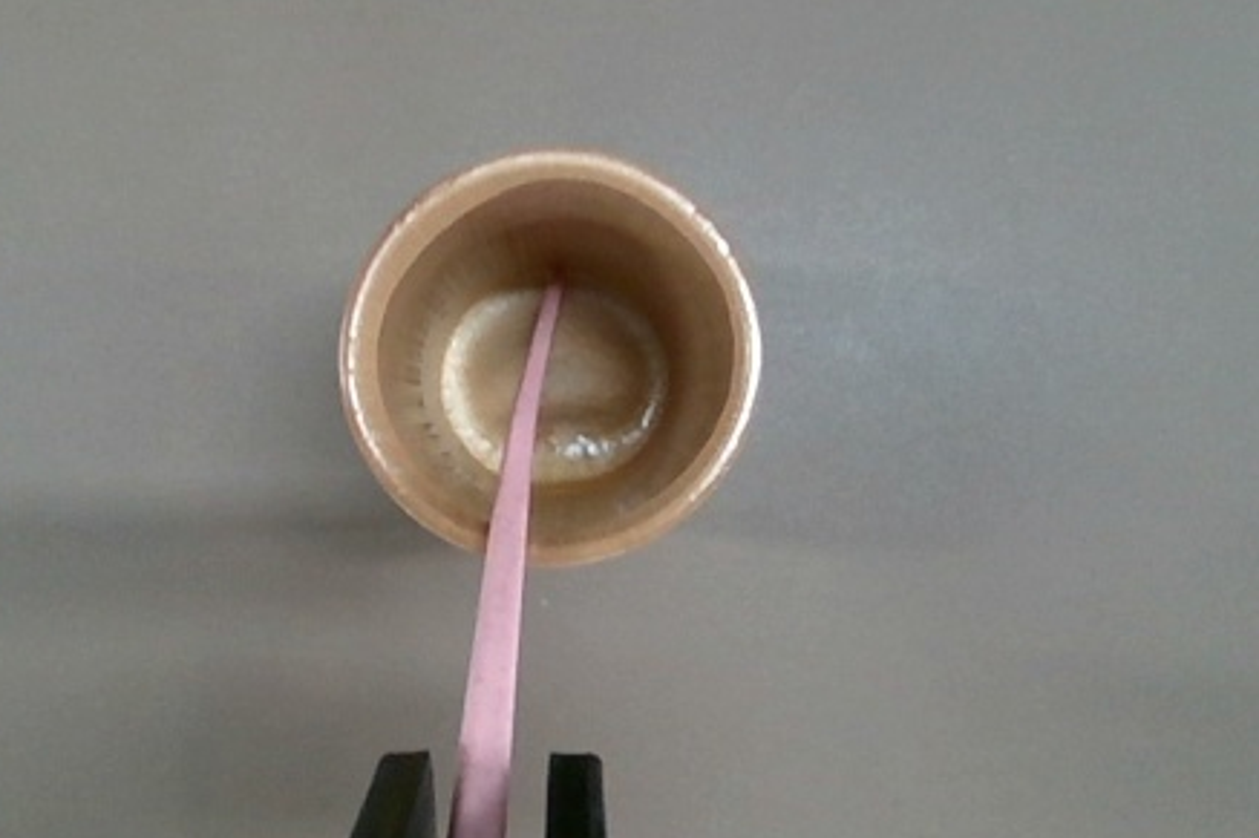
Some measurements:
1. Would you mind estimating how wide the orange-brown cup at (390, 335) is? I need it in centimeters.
8.1 centimeters
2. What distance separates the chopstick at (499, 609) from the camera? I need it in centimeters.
17.8 centimeters
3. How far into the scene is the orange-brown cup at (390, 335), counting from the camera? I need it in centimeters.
23.4 centimeters
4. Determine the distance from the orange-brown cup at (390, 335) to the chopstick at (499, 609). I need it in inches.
3.1 inches
